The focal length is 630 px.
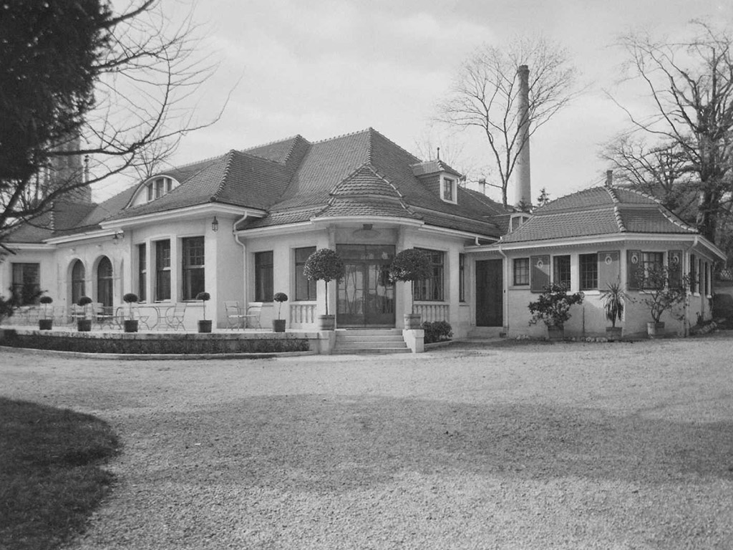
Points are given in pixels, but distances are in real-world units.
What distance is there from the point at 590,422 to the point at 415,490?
2978mm

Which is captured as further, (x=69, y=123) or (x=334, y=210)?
(x=334, y=210)

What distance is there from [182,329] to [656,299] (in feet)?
46.5

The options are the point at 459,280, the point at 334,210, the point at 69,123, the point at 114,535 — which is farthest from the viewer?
the point at 459,280

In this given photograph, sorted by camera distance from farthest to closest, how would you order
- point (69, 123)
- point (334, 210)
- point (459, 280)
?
1. point (459, 280)
2. point (334, 210)
3. point (69, 123)

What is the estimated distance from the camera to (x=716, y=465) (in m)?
5.19

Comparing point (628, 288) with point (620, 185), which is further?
point (620, 185)

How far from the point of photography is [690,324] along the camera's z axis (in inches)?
797

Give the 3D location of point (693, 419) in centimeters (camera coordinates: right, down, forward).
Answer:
(363, 160, 698)

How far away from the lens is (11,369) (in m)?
12.5

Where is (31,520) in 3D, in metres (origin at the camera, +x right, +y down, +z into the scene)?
(-2.15, 1.57, 4.04)

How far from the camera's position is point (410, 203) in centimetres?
1970

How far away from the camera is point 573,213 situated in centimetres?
2102

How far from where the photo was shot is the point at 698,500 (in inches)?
172

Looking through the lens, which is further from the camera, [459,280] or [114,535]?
[459,280]

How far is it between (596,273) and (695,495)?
15.6 meters

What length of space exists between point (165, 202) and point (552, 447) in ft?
56.5

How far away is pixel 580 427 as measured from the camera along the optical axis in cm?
664

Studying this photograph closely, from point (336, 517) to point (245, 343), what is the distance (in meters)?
11.7

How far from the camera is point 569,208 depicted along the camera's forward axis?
21.3 meters

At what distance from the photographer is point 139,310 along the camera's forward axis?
20.4 meters

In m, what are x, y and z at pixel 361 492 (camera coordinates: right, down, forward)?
(-0.04, 1.62, 4.69)

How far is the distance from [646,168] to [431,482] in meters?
31.2
